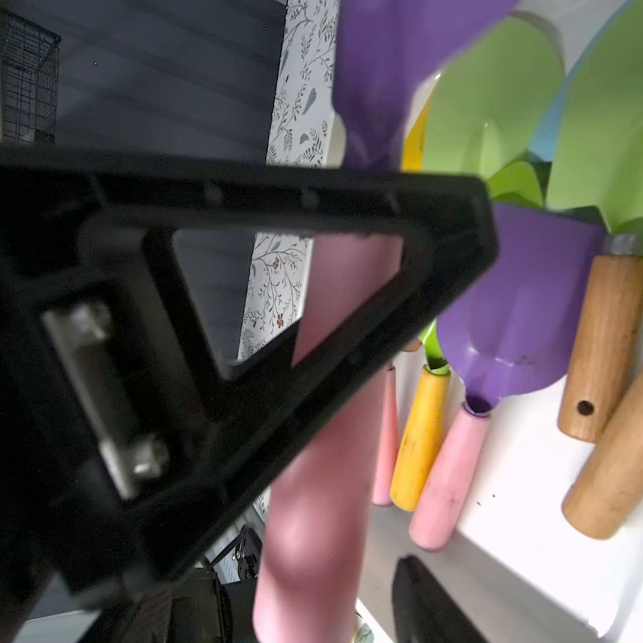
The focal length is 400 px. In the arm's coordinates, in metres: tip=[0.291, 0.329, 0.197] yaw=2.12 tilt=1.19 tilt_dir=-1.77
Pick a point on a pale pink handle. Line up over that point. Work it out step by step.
Pale pink handle: pixel (319, 524)
Going straight down, the gripper lands at: (627, 522)
Offset right in the image ≈ 0.020 m, ignoring height (the point only appears left of the landing spot because of the viewpoint)
Offset up in the image ≈ 0.015 m
Image right, in the arm's axes = (cos(yaw), sin(yaw)) = (cos(2.12), sin(2.12)) = (-0.522, 0.853)
Image up, in the arm's axes = (-sin(yaw), cos(yaw)) = (-0.853, -0.522)
Move = offset right × image right + offset up × image up = 0.020 × (-0.522, 0.853) + 0.015 × (-0.853, -0.522) = (-0.023, 0.009) m
New position = tip + move = (0.291, 0.329) + (-0.023, 0.009) = (0.268, 0.338) m
Length of the move = √((-0.023)² + 0.009²) = 0.025 m
Lined up to begin with (within 0.02 m)? 0.025 ≥ 0.02, so no
